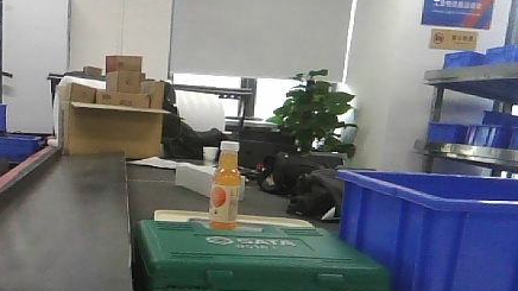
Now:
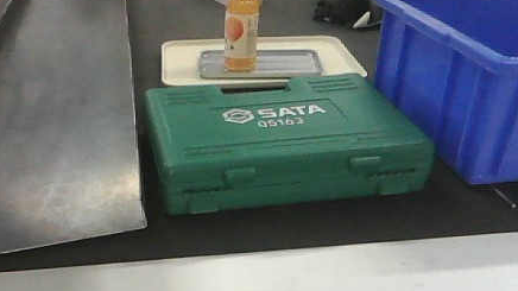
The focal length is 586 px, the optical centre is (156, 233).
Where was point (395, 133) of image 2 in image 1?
[355, 261]
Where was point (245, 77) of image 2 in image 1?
hidden
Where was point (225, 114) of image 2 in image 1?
[208, 238]
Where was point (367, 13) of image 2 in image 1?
[333, 208]
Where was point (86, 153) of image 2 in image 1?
[81, 259]
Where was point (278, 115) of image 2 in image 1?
[254, 243]
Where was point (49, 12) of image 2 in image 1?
[57, 185]
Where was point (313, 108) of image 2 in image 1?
[284, 242]
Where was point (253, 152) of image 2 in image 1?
[232, 260]
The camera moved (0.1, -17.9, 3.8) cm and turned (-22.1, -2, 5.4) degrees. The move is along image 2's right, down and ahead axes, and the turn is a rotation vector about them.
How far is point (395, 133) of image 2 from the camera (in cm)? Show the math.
Match in image 1: (355, 261)
Lens distortion: small
Without the rotation = (355, 261) rotated by (22.1, 2, -5.4) degrees = (383, 4)
Parallax in y = 4 - 133 = -129 px
Pixels from centre = 4 - 233 = -229 px
Depth = (focal length * move down - pixels from centre * move ahead) / parallax = (586 * (-17.9) - (-229) * 3.8) / (-129) = (-10489.4 - (-870.2)) / (-129) = -9619.2 / (-129) = 74.6 cm
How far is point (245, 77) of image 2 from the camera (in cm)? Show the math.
Match in image 1: hidden, so can't triangulate
Depth by eye ~ 110.8 cm
